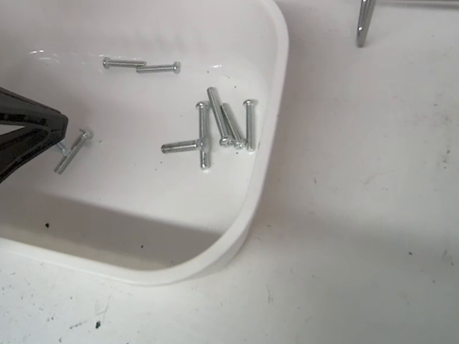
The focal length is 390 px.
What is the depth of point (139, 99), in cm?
28.6
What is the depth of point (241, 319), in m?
0.207
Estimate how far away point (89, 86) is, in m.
0.302
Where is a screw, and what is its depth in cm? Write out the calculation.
Location: (63, 165)
Opposite edges: (59, 174), (87, 130)
Apparent size = sqrt((87 - 59)^2 + (174 - 130)^2) = 52 px
True size ≈ 3.5 cm
Distance from the camera = focal length * true size / apparent size = 390 * 3.5 / 52 = 26.2 cm
